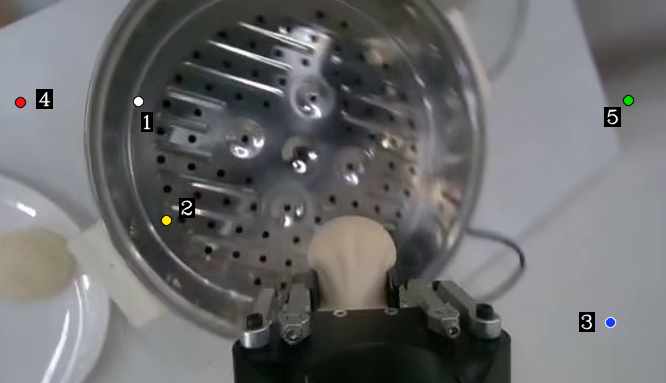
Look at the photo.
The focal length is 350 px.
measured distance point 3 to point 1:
0.726 meters
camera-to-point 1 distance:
0.276 meters
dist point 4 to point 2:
0.243 meters
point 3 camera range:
0.559 meters
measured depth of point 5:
0.648 meters
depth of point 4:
0.378 meters
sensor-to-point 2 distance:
0.297 meters
